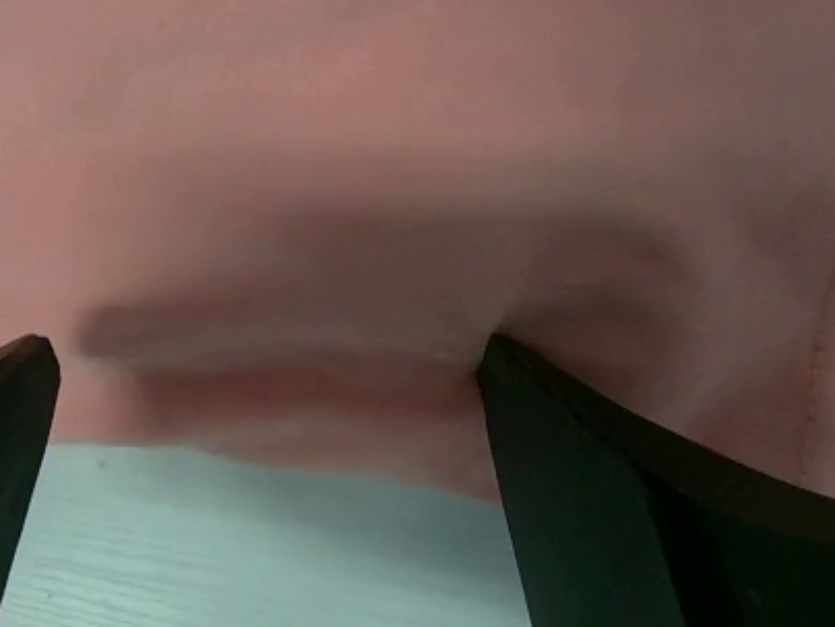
The gap between the jaw tips and the pink cloth at (265, 81) is about 0.05 meters.
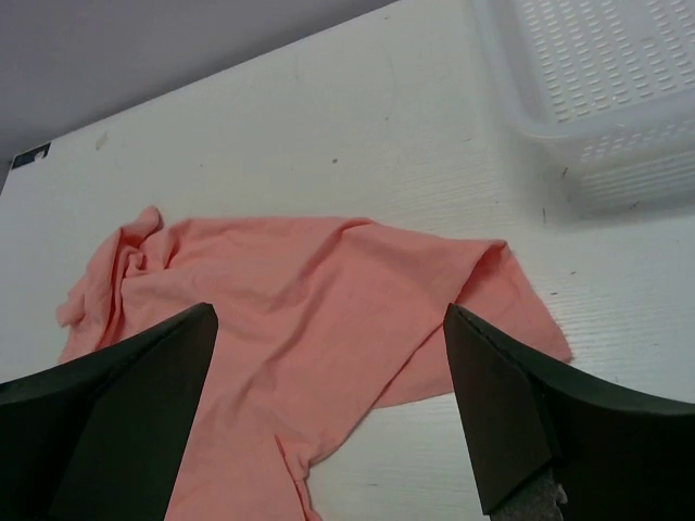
The gap between the jaw tips and the pink cloth at (329, 304) is about 0.26 meters.
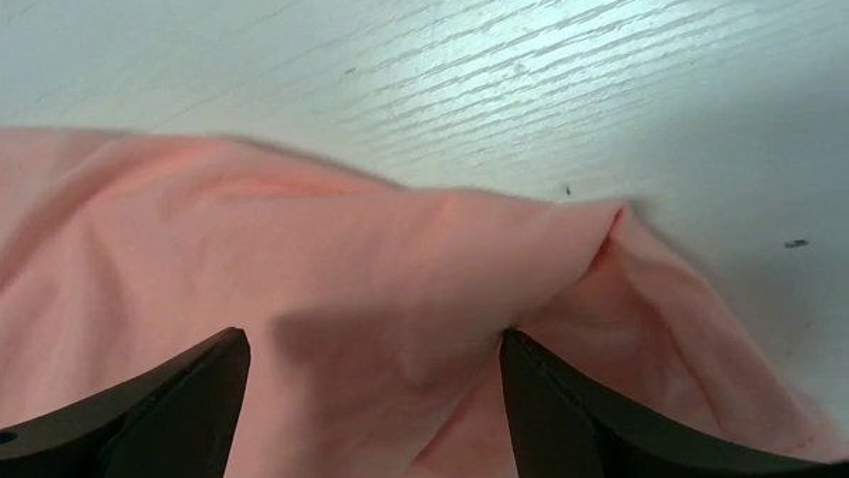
The gap between the jaw tips and the pink cloth at (103, 252) is about 0.11 meters.
